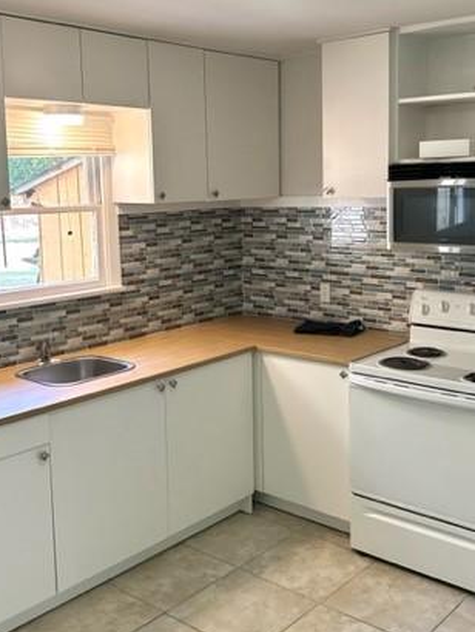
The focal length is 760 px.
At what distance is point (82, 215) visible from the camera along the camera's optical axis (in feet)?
11.3

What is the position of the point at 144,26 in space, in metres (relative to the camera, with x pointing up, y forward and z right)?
(1.16, 3.00, -0.37)

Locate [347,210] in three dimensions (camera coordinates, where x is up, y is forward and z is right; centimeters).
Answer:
(52, 372, 55)

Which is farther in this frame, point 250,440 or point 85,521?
point 250,440

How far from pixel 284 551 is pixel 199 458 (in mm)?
529

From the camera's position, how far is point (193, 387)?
321 centimetres

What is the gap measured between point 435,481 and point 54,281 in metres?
1.82

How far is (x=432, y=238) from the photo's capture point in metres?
3.02

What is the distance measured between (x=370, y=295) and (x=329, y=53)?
3.81ft

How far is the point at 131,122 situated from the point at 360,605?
2182 millimetres

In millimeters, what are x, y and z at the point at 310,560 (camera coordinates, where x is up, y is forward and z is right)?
(-1011, 3158, 304)

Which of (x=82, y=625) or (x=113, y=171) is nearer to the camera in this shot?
(x=82, y=625)

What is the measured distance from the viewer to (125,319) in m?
3.63

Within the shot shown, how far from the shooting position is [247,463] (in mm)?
3530

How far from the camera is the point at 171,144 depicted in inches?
132

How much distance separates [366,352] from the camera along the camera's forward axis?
128 inches

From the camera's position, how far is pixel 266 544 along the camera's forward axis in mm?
3294

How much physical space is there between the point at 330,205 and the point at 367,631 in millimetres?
1991

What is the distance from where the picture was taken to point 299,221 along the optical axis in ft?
12.9

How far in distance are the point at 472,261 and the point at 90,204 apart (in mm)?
1743
